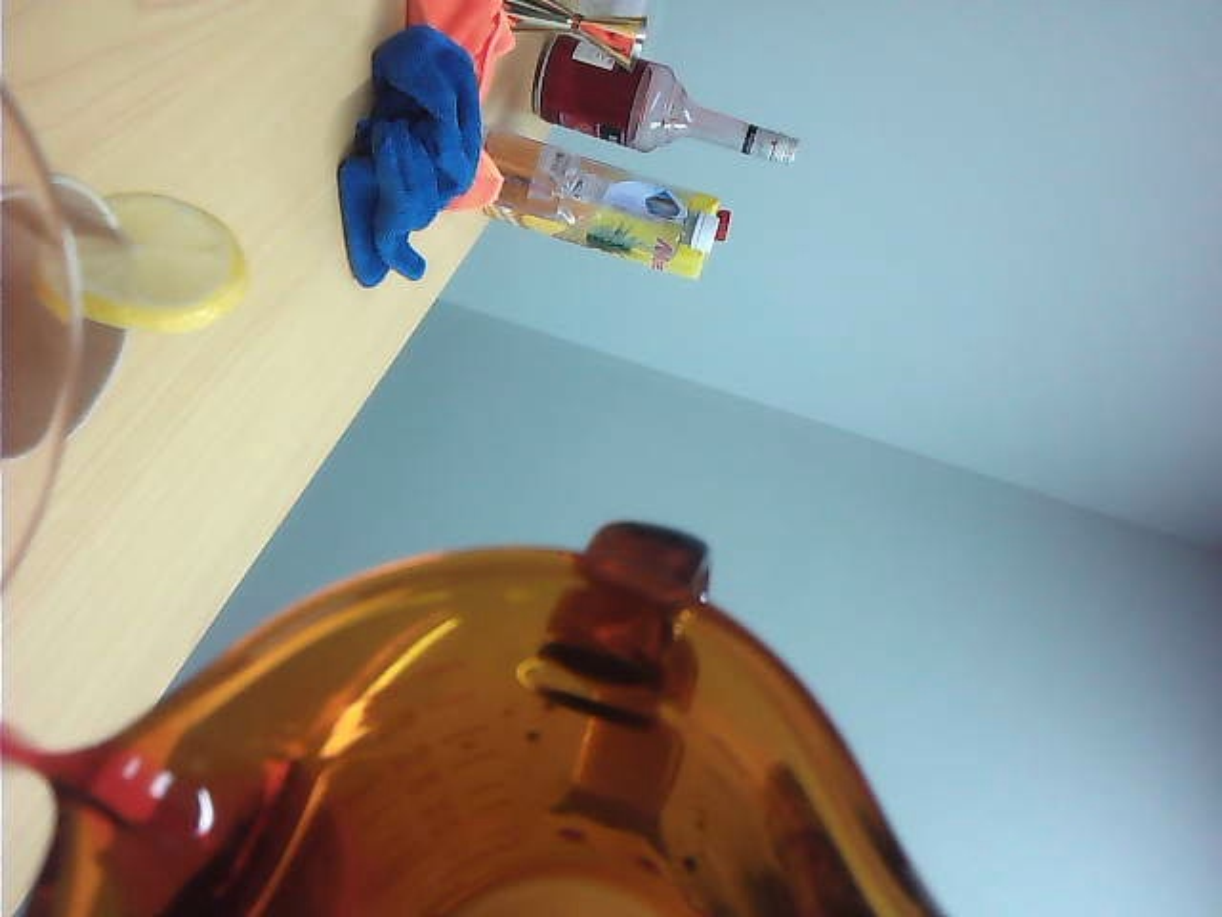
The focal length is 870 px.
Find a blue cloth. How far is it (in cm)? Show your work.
Position in the image: (413, 157)
Opposite edges: (355, 143), (472, 178)
Size in the image = √((472 - 355)² + (178 - 143)²) = 122 px
Physical size ≈ 7.7 cm
Depth = focal length × physical size / size in the image = 870 × 7.7 / 122 = 54.9 cm
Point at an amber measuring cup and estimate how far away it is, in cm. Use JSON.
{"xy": [510, 730], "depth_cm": 8.6}
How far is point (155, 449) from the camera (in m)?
0.46
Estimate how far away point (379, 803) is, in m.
0.09
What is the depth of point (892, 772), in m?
1.84
